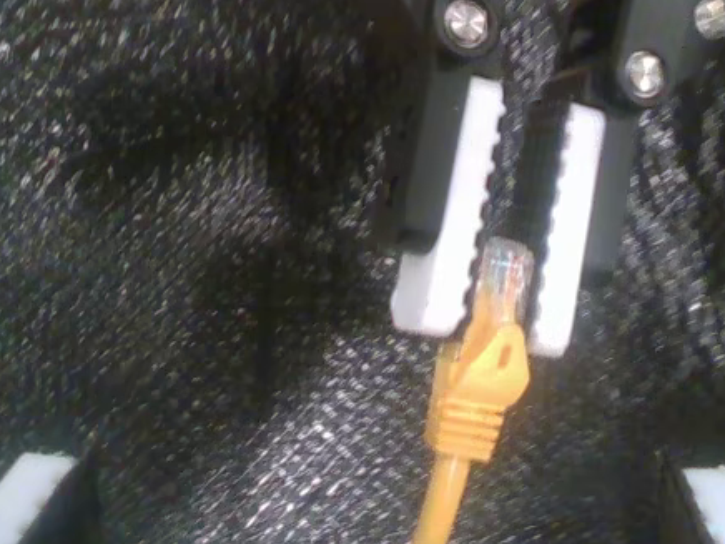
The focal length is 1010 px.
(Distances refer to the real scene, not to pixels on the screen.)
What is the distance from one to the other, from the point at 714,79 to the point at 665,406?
17.2 centimetres

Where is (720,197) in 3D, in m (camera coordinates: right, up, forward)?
(0.185, 0.039, 0.523)

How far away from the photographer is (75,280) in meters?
0.486

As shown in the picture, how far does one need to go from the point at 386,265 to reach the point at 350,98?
8.5cm

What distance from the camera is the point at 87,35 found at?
490 millimetres

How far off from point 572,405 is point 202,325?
188 millimetres

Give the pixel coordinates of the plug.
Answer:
(504, 270)

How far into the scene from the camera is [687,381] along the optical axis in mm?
516

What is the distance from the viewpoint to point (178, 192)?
493mm

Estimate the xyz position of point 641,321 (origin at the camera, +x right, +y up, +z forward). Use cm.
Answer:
(14.1, -2.5, 51.5)

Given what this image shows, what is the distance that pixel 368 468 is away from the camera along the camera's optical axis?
49.6 cm

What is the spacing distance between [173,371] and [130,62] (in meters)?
0.151

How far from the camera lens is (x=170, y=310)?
1.609 feet

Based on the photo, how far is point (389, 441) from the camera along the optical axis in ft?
1.634

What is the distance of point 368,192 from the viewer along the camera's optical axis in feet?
1.650
